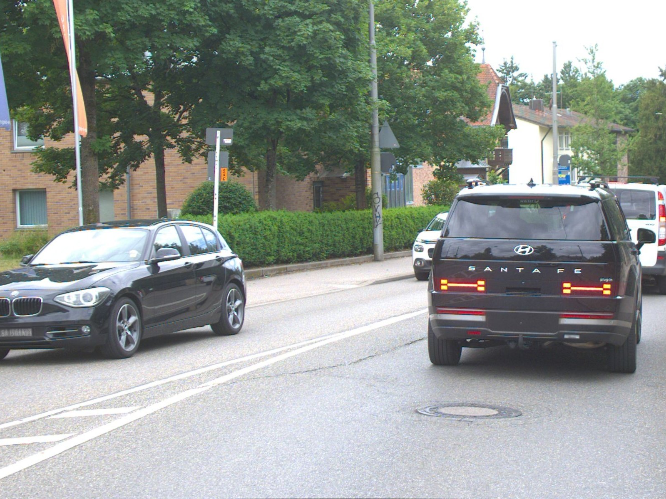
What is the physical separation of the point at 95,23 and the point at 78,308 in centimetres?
1756

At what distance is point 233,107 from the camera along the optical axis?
3610 cm

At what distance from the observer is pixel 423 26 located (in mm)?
48997

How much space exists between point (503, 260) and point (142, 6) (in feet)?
72.0

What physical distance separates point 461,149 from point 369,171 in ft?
11.3

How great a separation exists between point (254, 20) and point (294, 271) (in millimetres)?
8765

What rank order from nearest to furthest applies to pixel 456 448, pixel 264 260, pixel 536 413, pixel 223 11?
pixel 456 448 → pixel 536 413 → pixel 264 260 → pixel 223 11

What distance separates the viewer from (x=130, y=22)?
32.1m

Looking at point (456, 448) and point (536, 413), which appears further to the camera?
point (536, 413)

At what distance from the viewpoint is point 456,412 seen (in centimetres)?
1091

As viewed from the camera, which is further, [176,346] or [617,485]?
[176,346]

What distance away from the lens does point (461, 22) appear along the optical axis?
163 feet

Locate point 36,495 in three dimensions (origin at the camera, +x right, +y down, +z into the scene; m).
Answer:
(-1.60, 1.31, 7.68)

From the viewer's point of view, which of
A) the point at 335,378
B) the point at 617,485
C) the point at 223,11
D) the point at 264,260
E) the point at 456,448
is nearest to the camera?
the point at 617,485

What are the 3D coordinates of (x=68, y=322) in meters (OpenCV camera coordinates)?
(-2.67, 0.73, 14.40)

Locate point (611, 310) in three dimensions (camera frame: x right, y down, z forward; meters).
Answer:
(2.32, 0.51, 11.90)

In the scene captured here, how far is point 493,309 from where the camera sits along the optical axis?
12098mm

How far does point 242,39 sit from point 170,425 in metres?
25.7

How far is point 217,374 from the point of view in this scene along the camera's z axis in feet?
41.9

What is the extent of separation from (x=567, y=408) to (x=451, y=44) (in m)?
39.8

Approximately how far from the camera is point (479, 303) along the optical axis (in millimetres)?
12128

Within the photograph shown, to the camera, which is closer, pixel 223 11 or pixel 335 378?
pixel 335 378

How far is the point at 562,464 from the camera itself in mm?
8683
